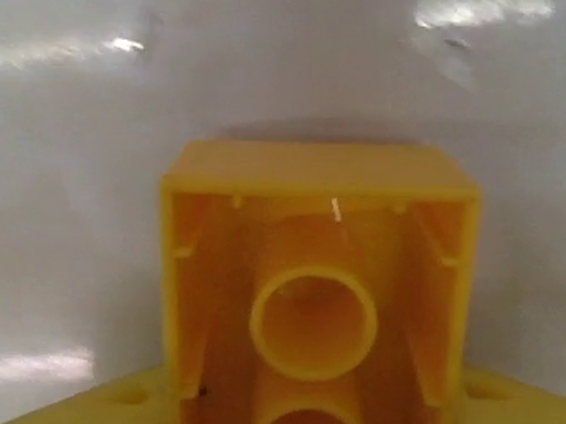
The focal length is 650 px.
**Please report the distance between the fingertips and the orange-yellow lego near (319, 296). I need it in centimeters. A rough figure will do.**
2

